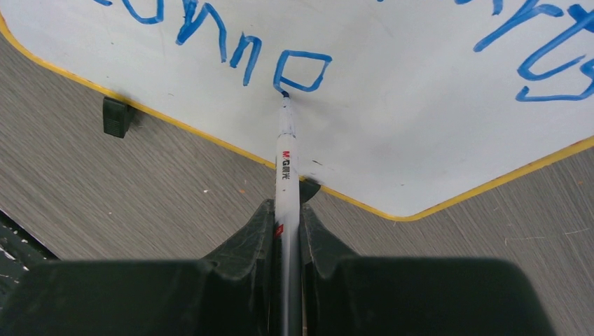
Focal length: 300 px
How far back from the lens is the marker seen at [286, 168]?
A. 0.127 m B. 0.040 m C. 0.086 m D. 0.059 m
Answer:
A
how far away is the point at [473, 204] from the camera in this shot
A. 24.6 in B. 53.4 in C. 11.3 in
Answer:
C
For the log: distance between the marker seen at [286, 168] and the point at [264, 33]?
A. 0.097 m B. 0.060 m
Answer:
B
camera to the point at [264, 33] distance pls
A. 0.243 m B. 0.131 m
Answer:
B
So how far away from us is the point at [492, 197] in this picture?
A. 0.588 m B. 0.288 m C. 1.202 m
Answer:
B
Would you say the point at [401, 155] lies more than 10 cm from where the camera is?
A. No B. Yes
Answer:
B
